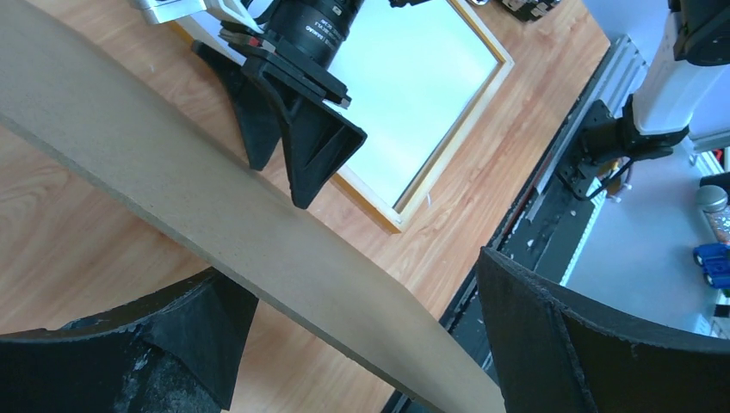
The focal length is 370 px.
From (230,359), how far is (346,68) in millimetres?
390

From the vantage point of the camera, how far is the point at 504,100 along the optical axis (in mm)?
561

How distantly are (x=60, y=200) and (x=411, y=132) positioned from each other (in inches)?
14.09

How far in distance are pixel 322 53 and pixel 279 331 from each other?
258mm

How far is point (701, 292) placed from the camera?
0.729m

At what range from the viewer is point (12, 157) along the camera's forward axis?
294 millimetres

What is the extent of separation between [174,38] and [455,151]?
1.149 feet

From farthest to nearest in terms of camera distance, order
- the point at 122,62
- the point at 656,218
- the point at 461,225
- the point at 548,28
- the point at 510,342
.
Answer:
the point at 656,218 > the point at 548,28 > the point at 461,225 > the point at 122,62 > the point at 510,342

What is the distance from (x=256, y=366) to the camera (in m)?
0.352

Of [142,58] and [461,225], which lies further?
[461,225]

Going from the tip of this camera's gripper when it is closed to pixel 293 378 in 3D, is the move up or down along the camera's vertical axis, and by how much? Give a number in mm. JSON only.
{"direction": "down", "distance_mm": 148}

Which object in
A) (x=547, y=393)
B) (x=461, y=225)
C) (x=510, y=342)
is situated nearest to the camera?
(x=547, y=393)

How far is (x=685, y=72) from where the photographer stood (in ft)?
1.255

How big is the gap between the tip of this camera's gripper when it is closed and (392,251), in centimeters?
29.2

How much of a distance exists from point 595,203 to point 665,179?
24.3 cm

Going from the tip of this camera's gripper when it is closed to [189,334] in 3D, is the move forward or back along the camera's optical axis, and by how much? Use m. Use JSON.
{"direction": "back", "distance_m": 0.061}

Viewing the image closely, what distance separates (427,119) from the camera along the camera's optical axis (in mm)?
479

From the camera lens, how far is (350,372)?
393 millimetres

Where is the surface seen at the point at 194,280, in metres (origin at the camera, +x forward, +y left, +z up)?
(0.105, 0.050, -0.020)

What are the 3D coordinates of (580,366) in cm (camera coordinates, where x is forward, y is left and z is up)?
(7.6, -4.3, -3.2)

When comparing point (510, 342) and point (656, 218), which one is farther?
point (656, 218)

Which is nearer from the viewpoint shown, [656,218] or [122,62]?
[122,62]

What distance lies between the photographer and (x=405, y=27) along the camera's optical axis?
19.29 inches

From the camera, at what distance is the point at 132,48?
344mm

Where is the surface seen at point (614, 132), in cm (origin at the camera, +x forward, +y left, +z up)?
(57.1, -37.6, 12.0)

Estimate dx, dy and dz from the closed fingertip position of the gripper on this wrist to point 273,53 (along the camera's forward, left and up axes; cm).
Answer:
(8.4, 6.1, 11.6)

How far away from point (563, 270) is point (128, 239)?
559mm
